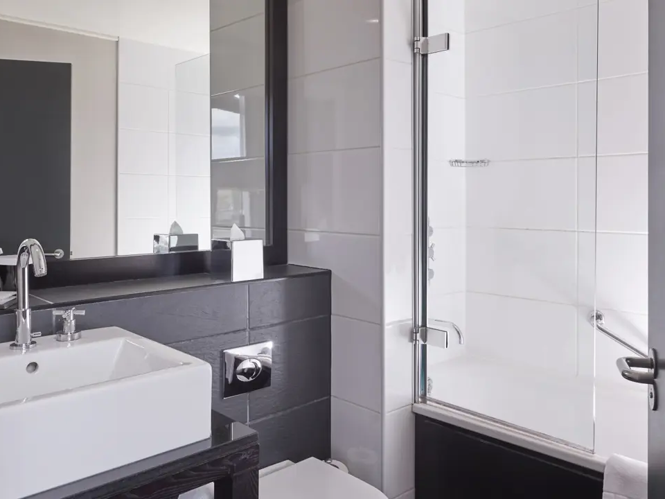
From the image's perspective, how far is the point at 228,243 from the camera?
196 centimetres

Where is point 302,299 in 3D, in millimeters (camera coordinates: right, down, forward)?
(-102, 168, 1908)

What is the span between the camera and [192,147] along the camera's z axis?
6.27 feet

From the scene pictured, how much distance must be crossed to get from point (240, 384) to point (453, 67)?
1.22 metres

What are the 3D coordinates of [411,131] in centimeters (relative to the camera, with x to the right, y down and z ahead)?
(26, -39, 188)

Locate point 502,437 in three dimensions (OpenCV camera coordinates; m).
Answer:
(0.51, 0.56, 1.69)

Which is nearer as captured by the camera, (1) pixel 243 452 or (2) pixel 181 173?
(1) pixel 243 452

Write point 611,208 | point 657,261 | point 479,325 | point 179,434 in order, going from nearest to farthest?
point 657,261
point 179,434
point 611,208
point 479,325

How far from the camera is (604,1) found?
1.53 m

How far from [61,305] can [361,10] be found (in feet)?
4.20

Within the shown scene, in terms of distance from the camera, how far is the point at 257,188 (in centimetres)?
210

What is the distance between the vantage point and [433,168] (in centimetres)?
189

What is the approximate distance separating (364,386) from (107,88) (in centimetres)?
125

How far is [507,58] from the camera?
1757mm

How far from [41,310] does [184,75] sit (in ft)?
3.02

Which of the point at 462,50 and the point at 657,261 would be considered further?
the point at 462,50

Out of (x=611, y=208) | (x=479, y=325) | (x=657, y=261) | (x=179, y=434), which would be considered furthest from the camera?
(x=479, y=325)

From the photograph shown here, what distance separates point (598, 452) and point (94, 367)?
1315 mm

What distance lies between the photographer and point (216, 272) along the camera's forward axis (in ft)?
6.38

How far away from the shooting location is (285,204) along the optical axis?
214 centimetres

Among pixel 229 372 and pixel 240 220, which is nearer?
pixel 229 372

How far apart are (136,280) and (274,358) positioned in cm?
50

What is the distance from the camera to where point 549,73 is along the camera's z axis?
5.44 feet
